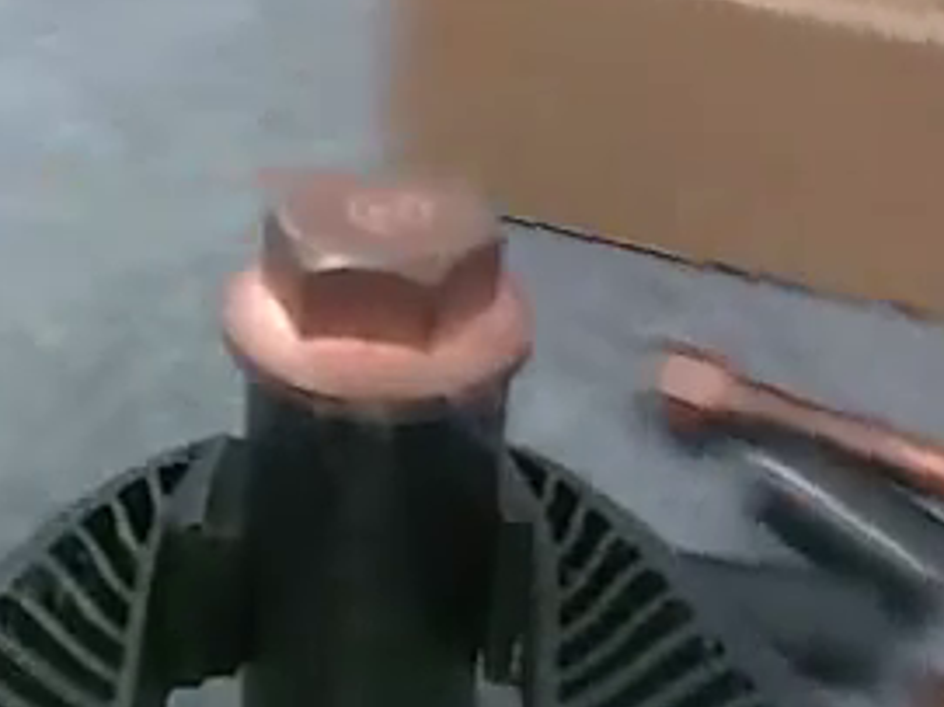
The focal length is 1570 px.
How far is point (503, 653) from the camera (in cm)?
11.9
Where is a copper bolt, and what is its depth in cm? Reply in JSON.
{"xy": [708, 395], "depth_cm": 28.4}
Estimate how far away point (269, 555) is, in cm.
11.7
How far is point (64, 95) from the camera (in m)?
0.35
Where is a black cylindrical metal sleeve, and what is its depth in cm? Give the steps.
Position in the image: (367, 517)
Edges: (253, 585), (490, 592)
Size in the image = √((490 − 253)² + (592 − 585)²) = 237 px
True size ≈ 1.8 cm
Distance = focal length × true size ÷ size in the image = 1570 × 1.8 ÷ 237 = 11.9 cm
